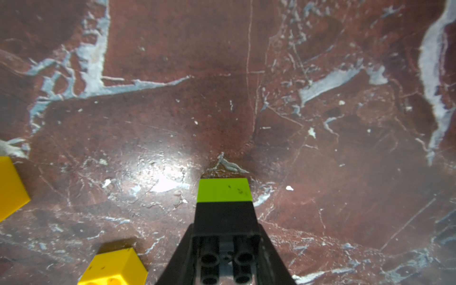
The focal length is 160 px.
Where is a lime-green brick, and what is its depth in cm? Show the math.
Location: (224, 190)
Edge pixels: (198, 190), (250, 189)
Size in pixels = sqrt((250 - 198)^2 + (190 - 189)^2) = 52 px
Physical size: about 3.2 cm
Distance = focal length * physical size / size in pixels = 160 * 3.2 / 52 = 9.8 cm
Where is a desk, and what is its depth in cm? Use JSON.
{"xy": [320, 123], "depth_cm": 9.8}
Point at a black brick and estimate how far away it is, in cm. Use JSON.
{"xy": [224, 211], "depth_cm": 8.4}
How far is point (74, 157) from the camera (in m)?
0.098
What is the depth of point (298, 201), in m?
0.119
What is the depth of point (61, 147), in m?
0.095
